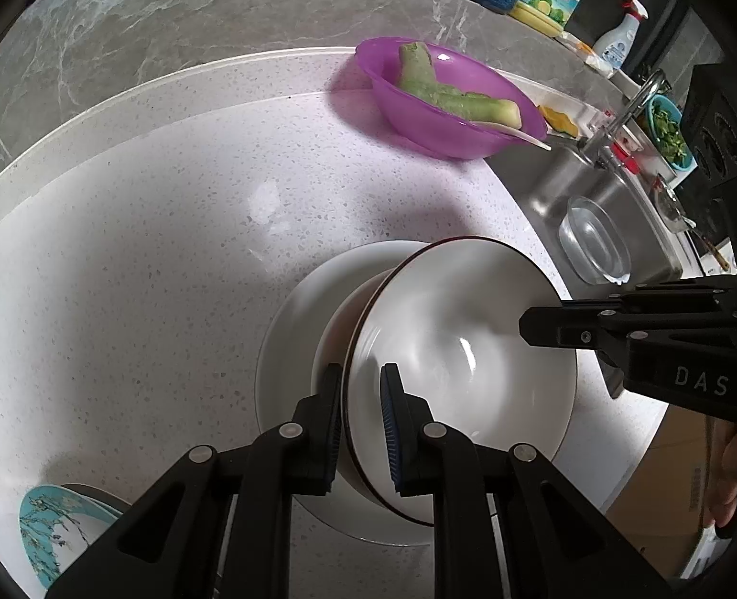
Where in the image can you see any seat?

not visible

